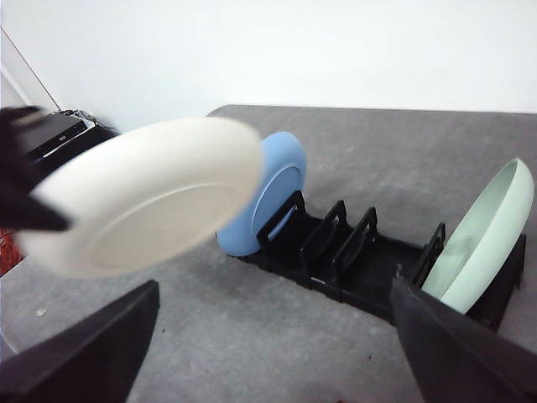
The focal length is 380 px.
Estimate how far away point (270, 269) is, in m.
0.569
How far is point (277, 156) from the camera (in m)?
0.499
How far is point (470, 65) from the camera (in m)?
0.673
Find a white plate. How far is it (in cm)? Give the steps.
Position in the image: (153, 191)
Edges: (22, 245), (260, 150)
Apparent span = sqrt((260 - 22)^2 + (245 - 150)^2) = 256 px
Actual span: about 18.6 cm
Distance from the camera = focal length * actual span / apparent span = 380 * 18.6 / 256 = 27.6 cm
